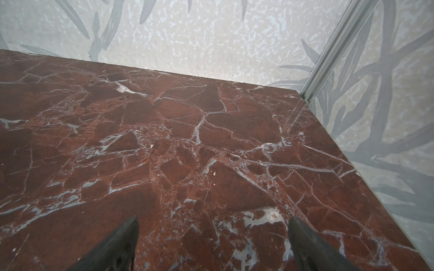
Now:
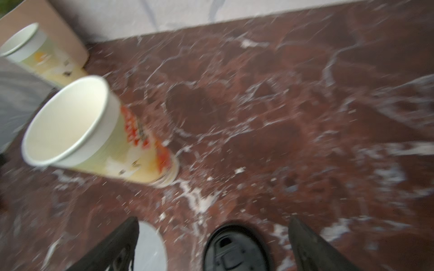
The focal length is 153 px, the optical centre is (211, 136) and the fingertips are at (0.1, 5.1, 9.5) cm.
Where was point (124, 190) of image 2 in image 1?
out of view
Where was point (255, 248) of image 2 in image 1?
out of view
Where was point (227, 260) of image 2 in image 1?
out of view
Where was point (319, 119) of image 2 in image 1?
[180, 183]
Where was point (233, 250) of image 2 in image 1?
out of view
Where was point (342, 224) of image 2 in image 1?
out of view
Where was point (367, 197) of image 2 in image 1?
out of view
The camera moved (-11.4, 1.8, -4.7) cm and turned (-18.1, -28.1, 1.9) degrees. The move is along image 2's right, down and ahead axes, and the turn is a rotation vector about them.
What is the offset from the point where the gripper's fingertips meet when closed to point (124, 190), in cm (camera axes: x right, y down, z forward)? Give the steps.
Match in image 1: out of view, so can't triangulate
Depth by eye ~ 29.5 cm
Right of the camera ~ -16.9 cm
Down from the camera ~ 9.7 cm
Offset = (right, down, depth) - fingertips = (-16.9, 9.7, 29.5) - (0.1, 5.1, 9.5) = (-17.0, 4.6, 20.0) cm
Between the fingers? no
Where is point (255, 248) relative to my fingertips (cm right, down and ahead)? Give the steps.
Match in image 1: out of view, so can't triangulate
Depth by eye ~ 18.5 cm
Right of the camera ~ 5.4 cm
Down from the camera ~ 12.7 cm
Offset = (right, down, depth) - fingertips = (5.4, 12.7, 18.5) - (0.1, 5.1, 9.5) = (5.3, 7.6, 9.0) cm
Between the fingers? no
